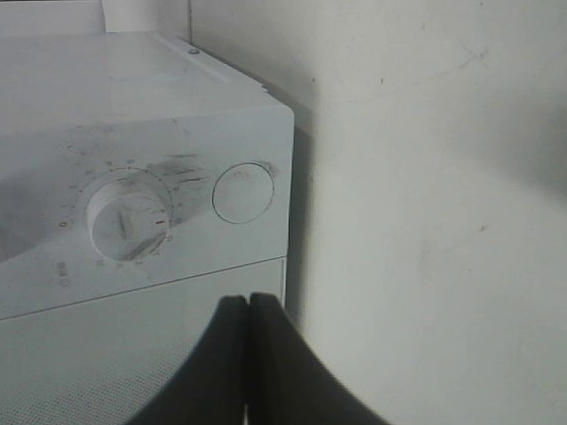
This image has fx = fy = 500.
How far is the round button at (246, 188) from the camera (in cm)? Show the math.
True span ≈ 3.4 cm
Edge pixels: (220, 216), (265, 170)
Apparent span = √((265 − 220)² + (216 − 170)²) = 64 px
Distance from the camera = focal length × true span ÷ apparent span = 500 × 3.4 ÷ 64 = 26.6 cm
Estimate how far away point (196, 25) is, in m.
0.45
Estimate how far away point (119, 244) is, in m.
0.23
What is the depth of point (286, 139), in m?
0.26
